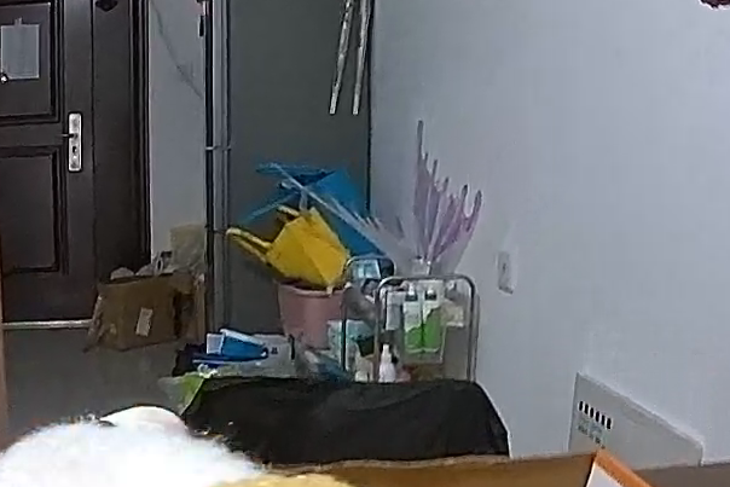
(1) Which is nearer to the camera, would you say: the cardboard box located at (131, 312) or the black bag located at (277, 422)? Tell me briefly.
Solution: The black bag, by the look of it.
